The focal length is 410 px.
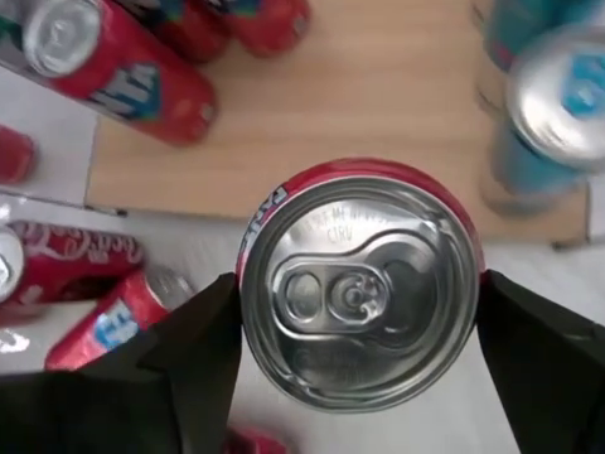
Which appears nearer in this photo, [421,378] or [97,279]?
[421,378]

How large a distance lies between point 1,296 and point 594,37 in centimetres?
37.4

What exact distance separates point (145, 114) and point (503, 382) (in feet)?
0.922

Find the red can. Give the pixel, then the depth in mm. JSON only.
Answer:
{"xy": [358, 299], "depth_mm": 98}

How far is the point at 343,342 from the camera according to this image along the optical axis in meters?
0.099

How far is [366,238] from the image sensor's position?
97 mm

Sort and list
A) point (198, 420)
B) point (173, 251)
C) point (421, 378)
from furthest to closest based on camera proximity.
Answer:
point (173, 251) → point (421, 378) → point (198, 420)

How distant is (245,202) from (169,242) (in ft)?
0.378

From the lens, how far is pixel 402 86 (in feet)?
1.000

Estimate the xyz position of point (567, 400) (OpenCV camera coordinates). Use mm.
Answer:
(44, 29, 65)

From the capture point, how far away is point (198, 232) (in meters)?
0.402

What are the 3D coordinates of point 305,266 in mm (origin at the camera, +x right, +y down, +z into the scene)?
(1, 9, 99)

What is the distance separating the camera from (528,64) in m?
0.150

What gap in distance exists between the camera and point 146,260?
41.0 cm

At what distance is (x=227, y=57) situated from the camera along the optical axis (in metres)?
0.357

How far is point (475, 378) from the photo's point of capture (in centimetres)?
30.5

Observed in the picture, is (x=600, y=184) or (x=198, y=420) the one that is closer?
(x=198, y=420)

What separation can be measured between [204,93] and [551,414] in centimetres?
31.9
